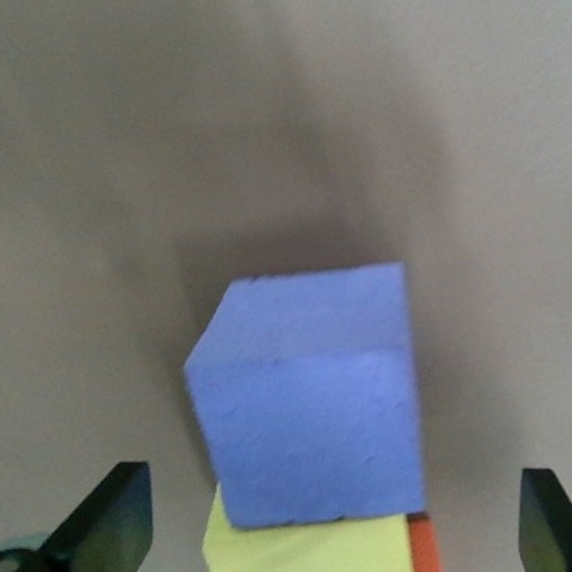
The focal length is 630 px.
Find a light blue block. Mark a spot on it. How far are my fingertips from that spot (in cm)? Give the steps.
Where the fingertips would meet: pixel (337, 499), depth ≈ 16.4 cm
Light blue block: pixel (301, 364), depth ≈ 16.3 cm
Forward = object depth - fingertip depth = 16.3 - 16.4 = -0.1 cm
Right of the fingertips ≈ -0.9 cm
Down from the fingertips ≈ -3.6 cm
Total distance = √(forward² + right² + down²) = √((-0.1)² + (-0.9)² + (-3.6)²) = 3.7 cm
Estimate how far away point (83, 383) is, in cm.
25.4
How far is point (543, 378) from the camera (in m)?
0.233
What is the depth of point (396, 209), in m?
0.213
